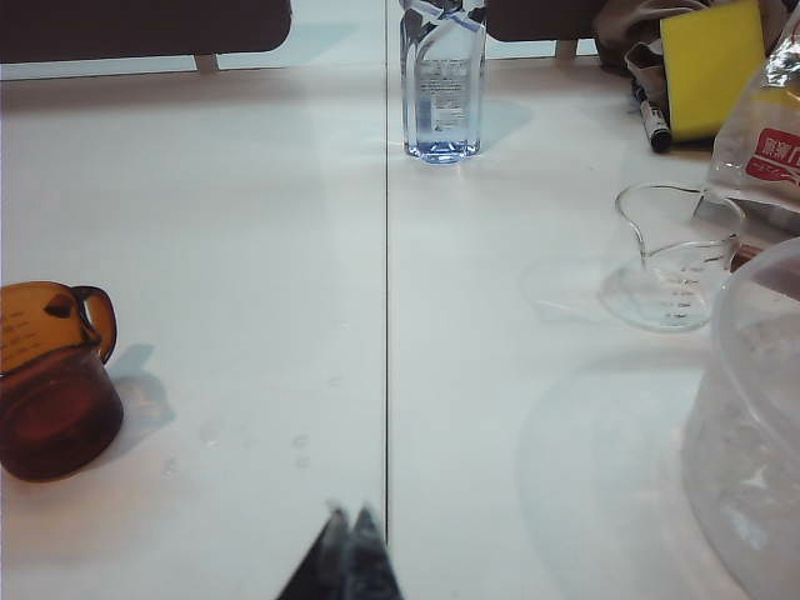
**For the next grasp on the amber cup at (59, 400), shift left or shift right?
[A] right [B] left**
B

**For the next grasp on the marker at (656, 128), shift left or shift right?
[A] right [B] left**
A

**Along the direction of approach, how far does the amber cup at (59, 400) lie ahead of the tips?
[A] 278 mm [B] 458 mm [C] 168 mm [D] 102 mm**
D

